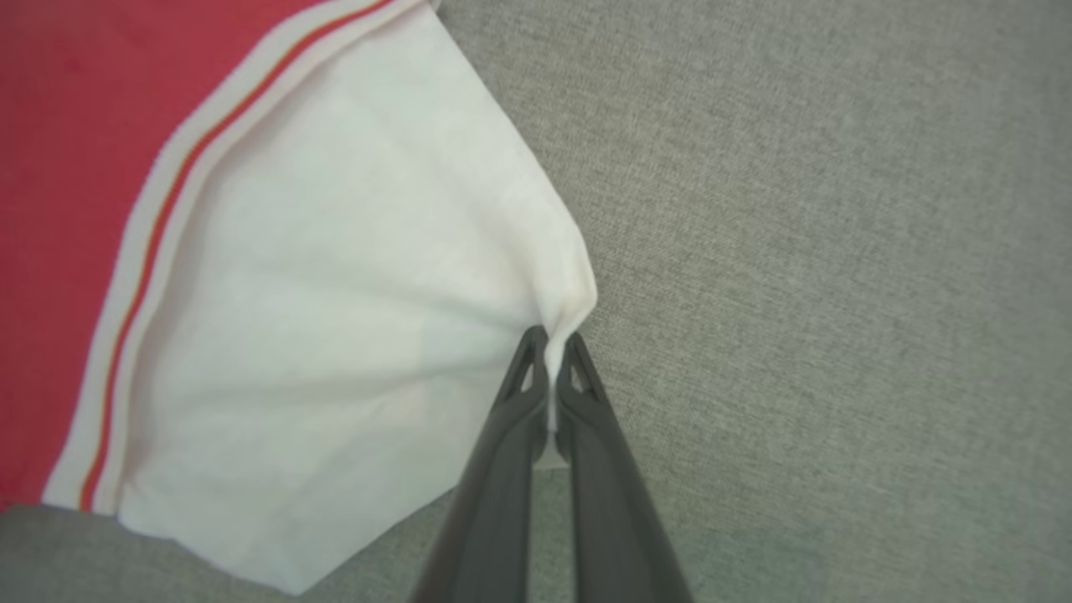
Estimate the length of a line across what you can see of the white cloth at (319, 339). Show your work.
Real size ≈ 14.6 cm
Opposite edges: (131, 529), (520, 139)
Size in the image = √((520 - 131)² + (529 - 139)²) = 551 px
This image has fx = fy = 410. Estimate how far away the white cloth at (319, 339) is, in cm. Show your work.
Distance from the camera = focal length · real size / size in the image = 410 · 14.6 / 551 = 10.9 cm
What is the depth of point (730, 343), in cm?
11.1
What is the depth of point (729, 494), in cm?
11.0
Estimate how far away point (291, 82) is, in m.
0.11
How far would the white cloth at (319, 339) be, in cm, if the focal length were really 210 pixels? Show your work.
Distance from the camera = focal length · real size / size in the image = 210 · 14.6 / 551 = 5.6 cm
